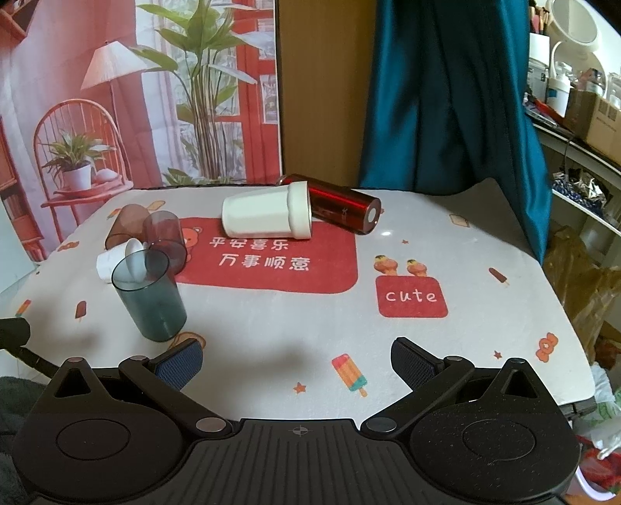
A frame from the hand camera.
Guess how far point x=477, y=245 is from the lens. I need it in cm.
44.4 centimetres
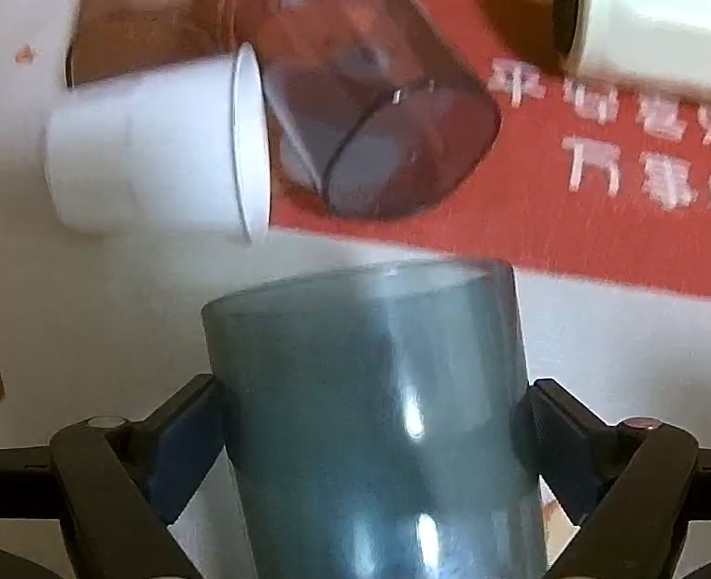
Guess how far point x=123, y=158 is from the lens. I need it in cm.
19.8 centimetres
